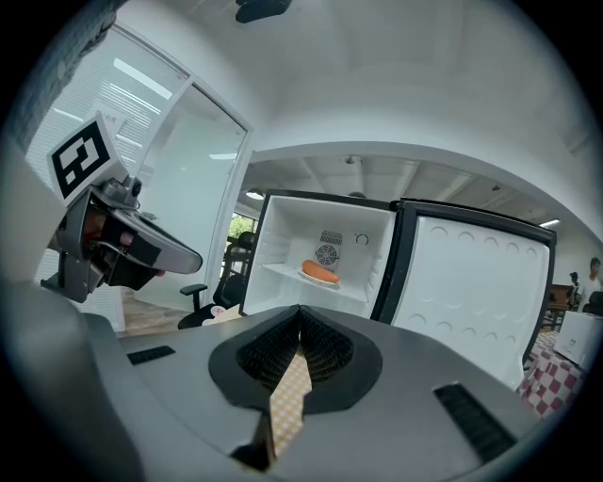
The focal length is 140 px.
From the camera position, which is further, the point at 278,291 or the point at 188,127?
the point at 188,127

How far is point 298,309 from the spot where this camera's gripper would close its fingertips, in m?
0.008

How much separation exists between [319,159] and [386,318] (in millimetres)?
2756

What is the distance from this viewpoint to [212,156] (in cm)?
128.1

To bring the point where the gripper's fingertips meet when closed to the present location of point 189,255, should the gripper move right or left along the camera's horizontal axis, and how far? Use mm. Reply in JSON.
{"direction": "left", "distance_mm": 108}

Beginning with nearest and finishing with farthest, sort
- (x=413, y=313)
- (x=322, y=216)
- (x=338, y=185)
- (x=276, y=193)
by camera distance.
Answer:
(x=413, y=313) → (x=276, y=193) → (x=322, y=216) → (x=338, y=185)

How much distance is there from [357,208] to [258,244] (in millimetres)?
319

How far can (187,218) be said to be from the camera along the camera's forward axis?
47.81 inches

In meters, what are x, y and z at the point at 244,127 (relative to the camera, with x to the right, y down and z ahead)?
(-0.701, -1.354, 1.445)

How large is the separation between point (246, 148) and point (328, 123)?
1.008 m

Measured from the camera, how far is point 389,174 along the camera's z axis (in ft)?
7.849

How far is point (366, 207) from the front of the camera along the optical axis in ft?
1.116

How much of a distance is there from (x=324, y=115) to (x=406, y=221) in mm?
1772

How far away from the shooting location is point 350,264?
529 millimetres

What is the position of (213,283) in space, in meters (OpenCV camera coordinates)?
(-1.020, 0.553, 1.462)

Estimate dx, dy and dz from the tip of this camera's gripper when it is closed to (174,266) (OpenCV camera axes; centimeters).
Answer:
(-11.8, -2.3, 0.5)

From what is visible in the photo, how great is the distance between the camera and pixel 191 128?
99.4 centimetres

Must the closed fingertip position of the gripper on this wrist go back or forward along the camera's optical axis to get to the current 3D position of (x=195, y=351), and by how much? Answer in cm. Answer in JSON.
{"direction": "back", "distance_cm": 6.6}

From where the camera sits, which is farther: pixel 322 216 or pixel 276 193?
pixel 322 216

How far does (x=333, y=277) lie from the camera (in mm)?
398

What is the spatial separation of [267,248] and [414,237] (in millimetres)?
428

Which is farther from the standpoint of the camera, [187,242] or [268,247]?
[187,242]

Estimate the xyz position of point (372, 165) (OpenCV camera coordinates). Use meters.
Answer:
(1.349, -1.345, 2.355)

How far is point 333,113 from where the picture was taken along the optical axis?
1.316 metres

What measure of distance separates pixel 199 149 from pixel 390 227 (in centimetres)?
174.4

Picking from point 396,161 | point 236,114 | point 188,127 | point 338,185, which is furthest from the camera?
point 338,185

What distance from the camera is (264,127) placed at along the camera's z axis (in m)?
1.661
